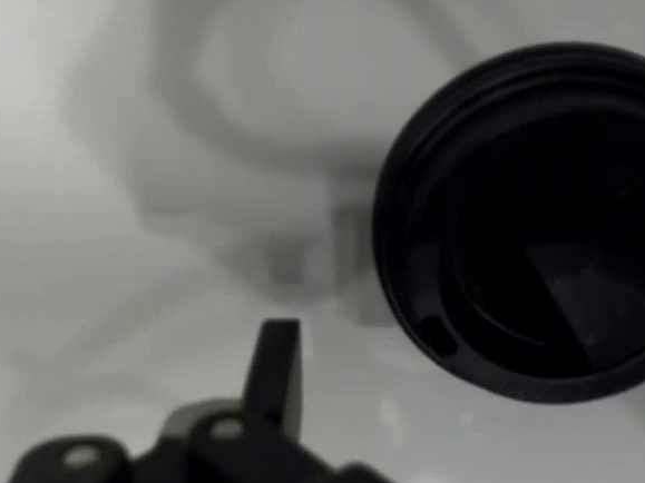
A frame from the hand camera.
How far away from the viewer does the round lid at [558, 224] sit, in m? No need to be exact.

0.15 metres

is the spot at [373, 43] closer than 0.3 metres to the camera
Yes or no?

yes

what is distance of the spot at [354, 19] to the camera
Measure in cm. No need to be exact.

16 centimetres

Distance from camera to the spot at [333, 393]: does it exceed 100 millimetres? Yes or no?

yes

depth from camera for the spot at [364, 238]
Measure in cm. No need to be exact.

17 centimetres

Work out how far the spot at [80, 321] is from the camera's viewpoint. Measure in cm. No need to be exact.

19 centimetres

